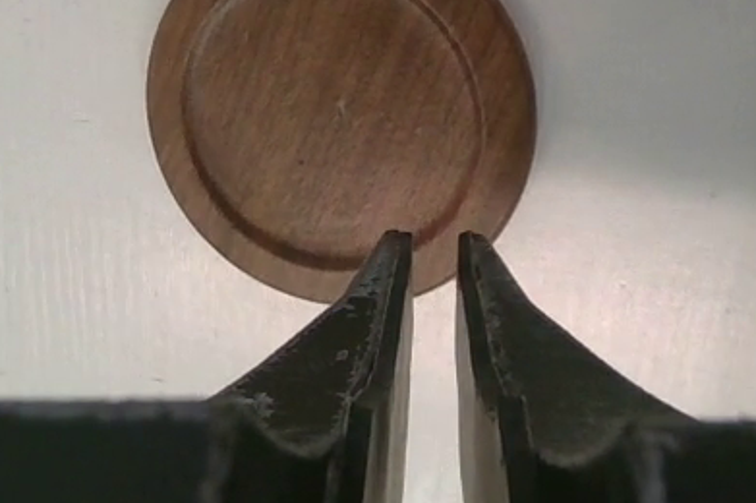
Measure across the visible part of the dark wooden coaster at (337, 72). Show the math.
Actual size ~ 8.9 cm
Edges: (149, 123), (530, 83)
Size in pixels = sqrt((530 - 149)**2 + (123 - 83)**2) = 383 px
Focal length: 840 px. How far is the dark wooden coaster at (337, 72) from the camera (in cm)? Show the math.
Depth = focal length * actual size / size in pixels = 840 * 8.9 / 383 = 19.5 cm
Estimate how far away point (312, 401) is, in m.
0.076
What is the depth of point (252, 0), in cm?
18.3
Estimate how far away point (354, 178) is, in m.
0.189
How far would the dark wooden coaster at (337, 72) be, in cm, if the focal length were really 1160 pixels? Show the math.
Depth = focal length * actual size / size in pixels = 1160 * 8.9 / 383 = 27.0 cm
